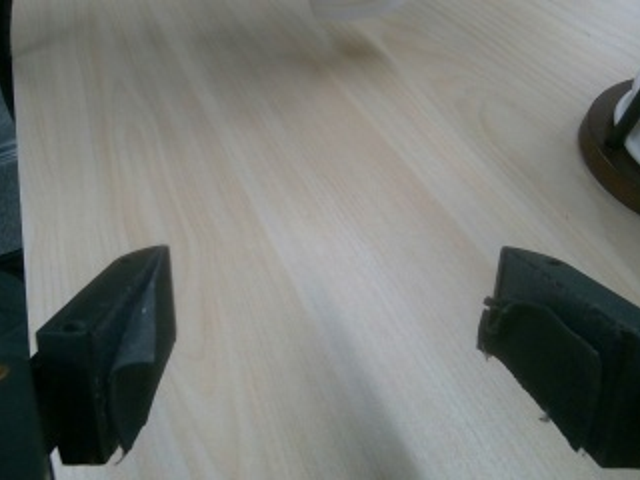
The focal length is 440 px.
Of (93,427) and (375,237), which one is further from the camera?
(375,237)

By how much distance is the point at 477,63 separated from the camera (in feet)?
0.910

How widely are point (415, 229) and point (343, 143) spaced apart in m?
0.067

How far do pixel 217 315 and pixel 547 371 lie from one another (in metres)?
0.128

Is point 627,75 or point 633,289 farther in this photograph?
point 627,75

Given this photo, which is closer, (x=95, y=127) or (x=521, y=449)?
(x=521, y=449)

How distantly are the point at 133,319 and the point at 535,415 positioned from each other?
0.141 metres

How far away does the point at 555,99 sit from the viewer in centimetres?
25.5

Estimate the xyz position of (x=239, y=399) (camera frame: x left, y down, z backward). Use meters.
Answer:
(0.030, 0.059, -0.158)

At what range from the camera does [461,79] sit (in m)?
0.269

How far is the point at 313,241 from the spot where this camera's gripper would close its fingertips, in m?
0.087

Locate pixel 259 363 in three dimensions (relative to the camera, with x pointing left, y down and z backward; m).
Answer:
(0.024, 0.047, -0.166)

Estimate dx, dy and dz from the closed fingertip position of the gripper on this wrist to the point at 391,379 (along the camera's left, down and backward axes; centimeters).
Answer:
(-2.5, 4.5, -4.9)

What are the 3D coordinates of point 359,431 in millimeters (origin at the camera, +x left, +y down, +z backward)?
(-13, 66, -151)

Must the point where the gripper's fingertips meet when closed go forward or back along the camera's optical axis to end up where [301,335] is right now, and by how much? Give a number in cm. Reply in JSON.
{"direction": "forward", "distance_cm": 6.0}

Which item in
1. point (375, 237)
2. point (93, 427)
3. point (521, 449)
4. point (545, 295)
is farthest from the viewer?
point (375, 237)

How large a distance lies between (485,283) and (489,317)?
91 mm

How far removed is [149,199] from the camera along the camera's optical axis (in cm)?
21.6

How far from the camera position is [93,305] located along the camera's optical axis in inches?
2.72

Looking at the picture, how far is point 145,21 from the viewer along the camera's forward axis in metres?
0.320

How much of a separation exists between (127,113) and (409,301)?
200 mm

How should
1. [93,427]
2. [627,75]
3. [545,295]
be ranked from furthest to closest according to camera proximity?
[627,75], [545,295], [93,427]

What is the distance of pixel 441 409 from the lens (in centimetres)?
15.6

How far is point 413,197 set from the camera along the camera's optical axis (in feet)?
0.702

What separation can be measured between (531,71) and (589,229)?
0.396ft

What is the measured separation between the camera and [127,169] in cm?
22.9

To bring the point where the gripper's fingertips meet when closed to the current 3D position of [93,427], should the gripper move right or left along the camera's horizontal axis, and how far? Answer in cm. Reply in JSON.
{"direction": "left", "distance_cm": 3.6}
